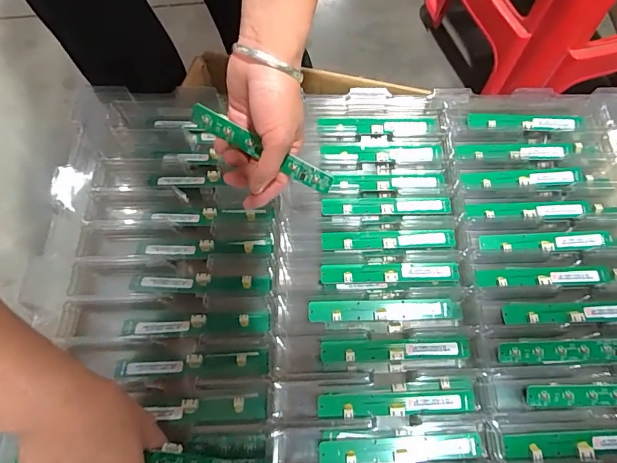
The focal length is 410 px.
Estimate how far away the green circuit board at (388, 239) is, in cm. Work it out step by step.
Opposite edges: (320, 242), (454, 238)
Real span ≈ 14.1 cm
Span in pixels = sqrt((454 - 320)^2 + (242 - 238)^2) = 134 px
Depth = focal length * real span / span in pixels = 410 * 14.1 / 134 = 43.1 cm
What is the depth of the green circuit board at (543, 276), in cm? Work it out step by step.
Opposite edges: (475, 278), (613, 275)
Real span ≈ 14.1 cm
Span in pixels = sqrt((613 - 475)^2 + (278 - 275)^2) = 138 px
Depth = focal length * real span / span in pixels = 410 * 14.1 / 138 = 41.9 cm
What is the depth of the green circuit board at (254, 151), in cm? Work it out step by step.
Opposite edges: (191, 110), (330, 188)
Real span ≈ 14.0 cm
Span in pixels = sqrt((330 - 191)^2 + (188 - 110)^2) = 159 px
Depth = focal length * real span / span in pixels = 410 * 14.0 / 159 = 36.1 cm
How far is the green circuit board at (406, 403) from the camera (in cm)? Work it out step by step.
Opposite edges: (317, 407), (476, 403)
Real span ≈ 14.3 cm
Span in pixels = sqrt((476 - 317)^2 + (407 - 403)^2) = 159 px
Depth = focal length * real span / span in pixels = 410 * 14.3 / 159 = 36.9 cm
